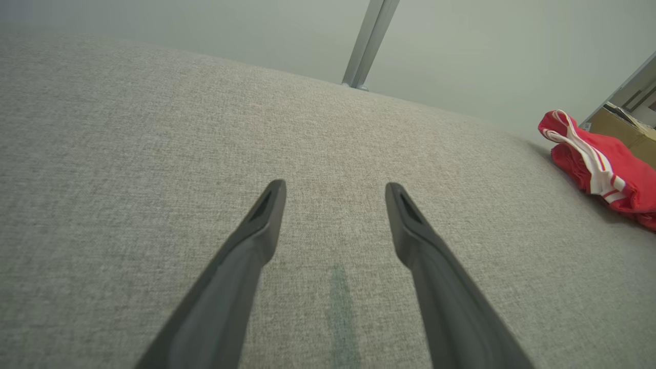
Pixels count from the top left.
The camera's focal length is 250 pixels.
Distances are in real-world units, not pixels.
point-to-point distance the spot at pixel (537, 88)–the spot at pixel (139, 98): 103.9 cm
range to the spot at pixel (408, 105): 36.1 cm
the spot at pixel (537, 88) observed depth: 78.6 cm
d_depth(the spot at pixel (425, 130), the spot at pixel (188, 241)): 17.3 cm
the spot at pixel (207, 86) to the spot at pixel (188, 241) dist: 15.4 cm
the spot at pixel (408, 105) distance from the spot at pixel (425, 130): 8.4 cm
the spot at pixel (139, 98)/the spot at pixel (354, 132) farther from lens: The spot at pixel (354, 132)
